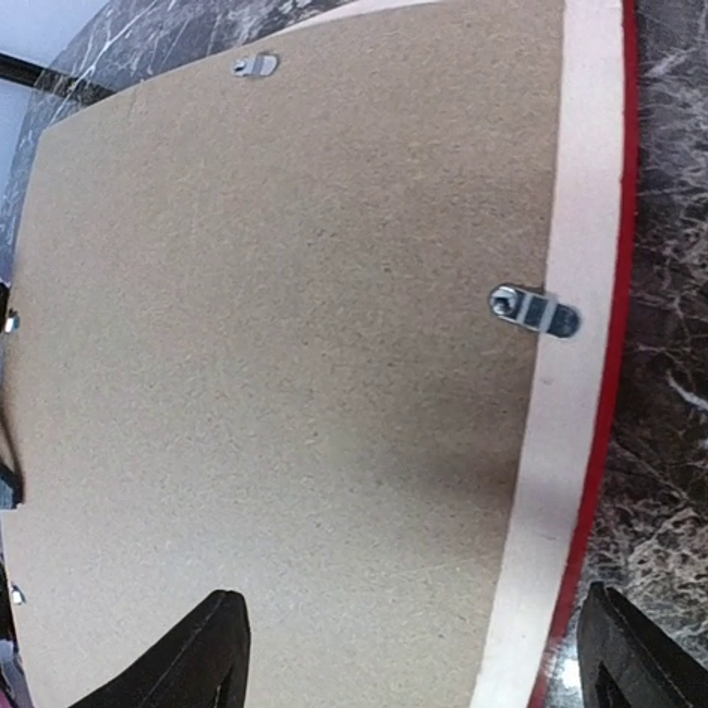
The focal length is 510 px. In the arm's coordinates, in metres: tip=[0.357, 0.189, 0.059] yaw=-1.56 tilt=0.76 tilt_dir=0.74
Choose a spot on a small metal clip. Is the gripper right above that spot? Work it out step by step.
Small metal clip: pixel (539, 313)
Going straight down, the gripper lands at: (469, 584)
Offset right in the image ~ 0.018 m
Offset up in the image ~ 0.064 m
Image right, in the arm's axes = (cos(yaw), sin(yaw)) = (cos(-1.56), sin(-1.56)) = (0.011, -1.000)
Image up, in the arm's axes = (-sin(yaw), cos(yaw)) = (1.000, 0.011)
Move = offset right * image right + offset up * image up = 0.018 * (0.011, -1.000) + 0.064 * (1.000, 0.011) = (0.064, -0.017) m
New position = tip + move = (0.357, 0.189) + (0.064, -0.017) = (0.421, 0.172) m
Length of the move = sqrt(0.064**2 + (-0.017)**2) = 0.066 m
Lined up (within 0.02 m)? 0.066 >= 0.02, so no
